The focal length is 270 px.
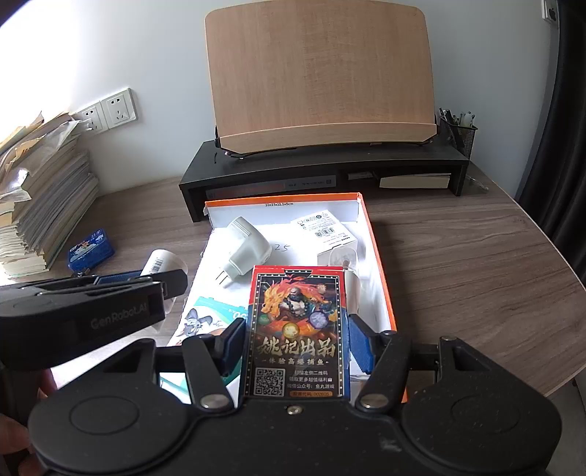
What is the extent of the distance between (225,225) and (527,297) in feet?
1.517

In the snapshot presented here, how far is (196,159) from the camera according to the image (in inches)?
18.21

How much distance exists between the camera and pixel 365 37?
34.1cm

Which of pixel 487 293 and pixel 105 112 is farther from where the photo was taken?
pixel 105 112

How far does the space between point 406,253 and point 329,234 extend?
0.111m

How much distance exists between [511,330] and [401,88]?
41.5 cm

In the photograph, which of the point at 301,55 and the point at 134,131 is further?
the point at 134,131

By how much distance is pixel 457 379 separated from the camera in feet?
0.191

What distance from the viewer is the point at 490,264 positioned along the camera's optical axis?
1.048ft

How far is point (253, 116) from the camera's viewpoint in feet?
1.341

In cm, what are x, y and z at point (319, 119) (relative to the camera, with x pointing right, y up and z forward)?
(4.0, 22.8, 41.6)

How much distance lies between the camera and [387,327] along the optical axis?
9.27 inches

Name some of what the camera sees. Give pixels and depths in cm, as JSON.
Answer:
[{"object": "desk", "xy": [457, 263], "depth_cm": 32.8}, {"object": "card box", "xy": [297, 331], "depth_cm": 13.3}, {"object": "white plug", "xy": [246, 252], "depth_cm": 31.8}, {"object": "white carton", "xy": [324, 229], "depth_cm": 35.3}]

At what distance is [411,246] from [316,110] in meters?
0.266

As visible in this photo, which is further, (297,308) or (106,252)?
(106,252)

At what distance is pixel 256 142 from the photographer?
41.6 cm

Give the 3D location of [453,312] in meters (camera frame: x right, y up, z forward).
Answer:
(0.183, -0.065, 0.275)

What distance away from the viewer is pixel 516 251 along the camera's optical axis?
330 mm
